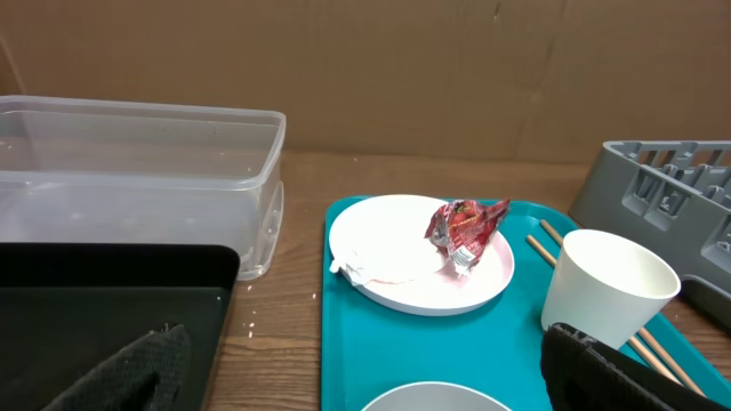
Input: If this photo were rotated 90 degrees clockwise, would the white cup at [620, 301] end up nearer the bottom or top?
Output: bottom
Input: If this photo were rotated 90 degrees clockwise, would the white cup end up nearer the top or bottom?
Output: bottom
